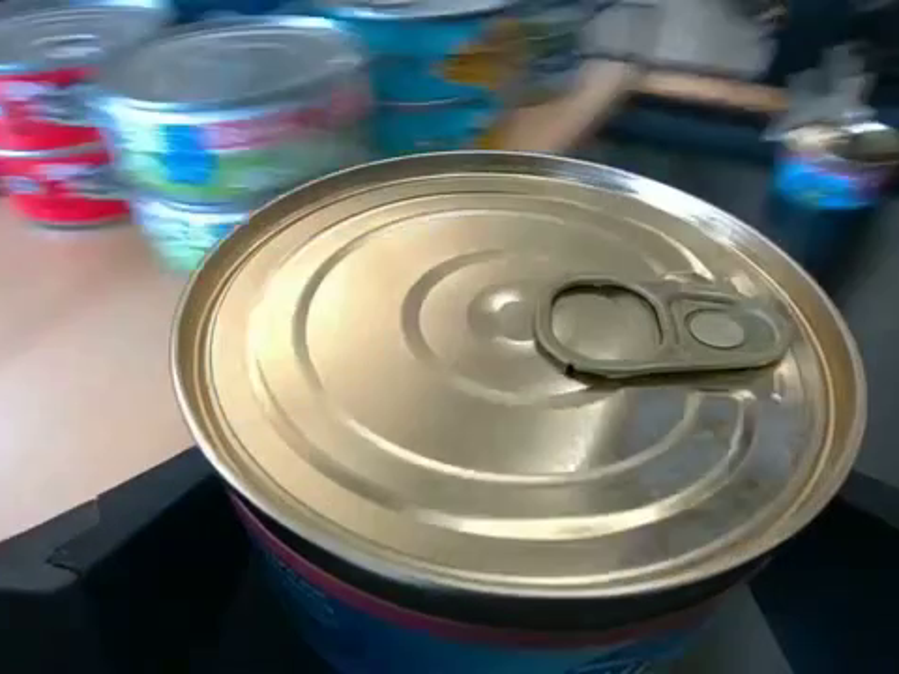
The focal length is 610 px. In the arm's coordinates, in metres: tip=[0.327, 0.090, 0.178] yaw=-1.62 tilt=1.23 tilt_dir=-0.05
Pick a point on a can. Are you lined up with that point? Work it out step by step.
Can: at (523, 382)
Where the gripper would land if lowered straight down: (490, 448)
Offset right in the image ≈ 0.001 m
Offset up in the image ≈ -0.018 m (as if seen from straight overhead; perspective puts the point's pixel above the landing spot)
Image right, in the arm's axes = (cos(yaw), sin(yaw)) = (cos(-1.62), sin(-1.62)) = (-0.049, -0.999)
Image up, in the arm's axes = (-sin(yaw), cos(yaw)) = (0.999, -0.049)
Move = offset right × image right + offset up × image up = 0.001 × (-0.049, -0.999) + (-0.018) × (0.999, -0.049) = (-0.018, 0.000) m
New position = tip + move = (0.327, 0.090) + (-0.018, 0.000) = (0.309, 0.090) m
Distance to move = √((-0.018)² + 0.000²) = 0.018 m
Lined up (within 0.02 m)? 0.018 < 0.02, so yes
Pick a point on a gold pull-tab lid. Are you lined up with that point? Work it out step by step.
Gold pull-tab lid: at (722, 334)
Where the gripper would land if lowered straight down: (490, 448)
Offset right in the image ≈ 0.028 m
Offset up in the image ≈ -0.012 m (as if seen from straight overhead; perspective puts the point's pixel above the landing spot)
Image right, in the arm's axes = (cos(yaw), sin(yaw)) = (cos(-1.62), sin(-1.62)) = (-0.049, -0.999)
Image up, in the arm's axes = (-sin(yaw), cos(yaw)) = (0.999, -0.049)
Move = offset right × image right + offset up × image up = 0.028 × (-0.049, -0.999) + (-0.012) × (0.999, -0.049) = (-0.013, -0.027) m
New position = tip + move = (0.327, 0.090) + (-0.013, -0.027) = (0.314, 0.063) m
Distance to move = √((-0.013)² + (-0.027)²) = 0.030 m
Lined up (within 0.02 m)? 0.030 ≥ 0.02, so no
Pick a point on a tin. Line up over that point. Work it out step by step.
Tin: at (57, 184)
Where the gripper would land if lowered straight down: (490, 448)
Offset right in the image ≈ -0.146 m
Offset up in the image ≈ 0.130 m
Image right, in the arm's axes = (cos(yaw), sin(yaw)) = (cos(-1.62), sin(-1.62)) = (-0.049, -0.999)
Image up, in the arm's axes = (-sin(yaw), cos(yaw)) = (0.999, -0.049)
Move = offset right × image right + offset up × image up = -0.146 × (-0.049, -0.999) + 0.130 × (0.999, -0.049) = (0.137, 0.139) m
New position = tip + move = (0.327, 0.090) + (0.137, 0.139) = (0.464, 0.229) m
Distance to move = √(0.137² + 0.139²) = 0.195 m
Lined up before the move (within 0.02 m)? 0.195 ≥ 0.02, so no
